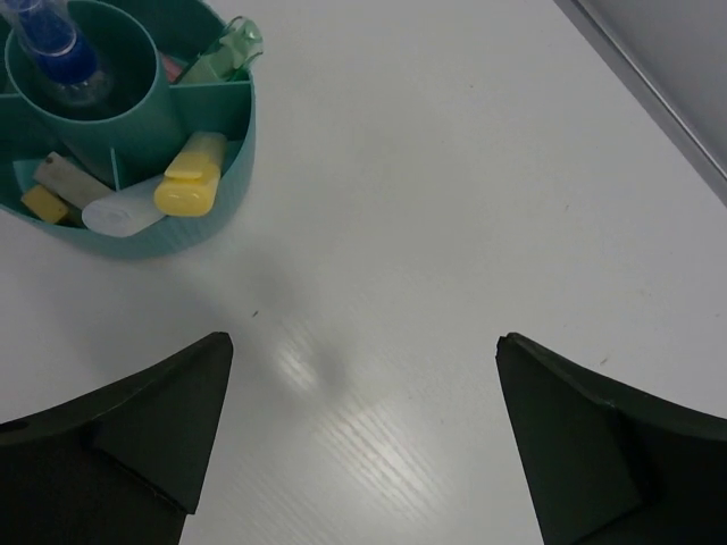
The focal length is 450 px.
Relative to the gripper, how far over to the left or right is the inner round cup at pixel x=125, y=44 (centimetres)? Estimate: 11.3 centimetres left.
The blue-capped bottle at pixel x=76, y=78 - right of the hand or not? No.
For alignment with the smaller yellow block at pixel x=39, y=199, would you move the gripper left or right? I'm going with left.
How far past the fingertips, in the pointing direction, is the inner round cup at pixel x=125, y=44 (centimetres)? 14.1 centimetres.
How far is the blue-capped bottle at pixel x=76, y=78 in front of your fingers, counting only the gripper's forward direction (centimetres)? Roughly 10.1 centimetres.
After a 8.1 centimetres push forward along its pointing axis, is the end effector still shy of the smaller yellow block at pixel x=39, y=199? Yes.
